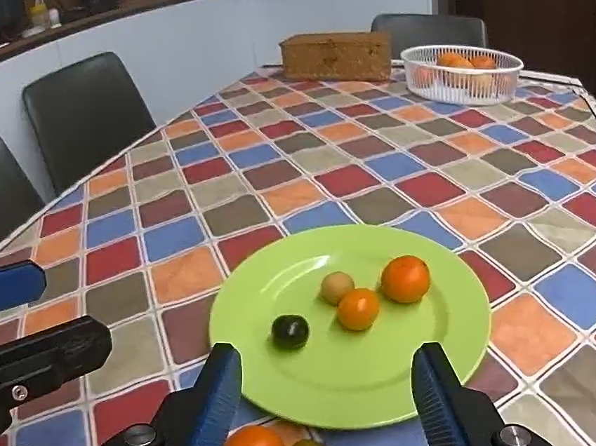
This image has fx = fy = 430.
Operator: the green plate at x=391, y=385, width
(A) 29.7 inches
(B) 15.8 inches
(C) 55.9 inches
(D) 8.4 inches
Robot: (D)
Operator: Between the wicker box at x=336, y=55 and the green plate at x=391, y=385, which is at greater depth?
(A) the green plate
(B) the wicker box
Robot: (B)
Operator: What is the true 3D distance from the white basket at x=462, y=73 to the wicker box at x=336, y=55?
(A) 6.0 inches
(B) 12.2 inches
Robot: (B)
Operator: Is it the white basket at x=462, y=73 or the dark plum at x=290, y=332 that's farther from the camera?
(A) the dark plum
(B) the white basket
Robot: (B)
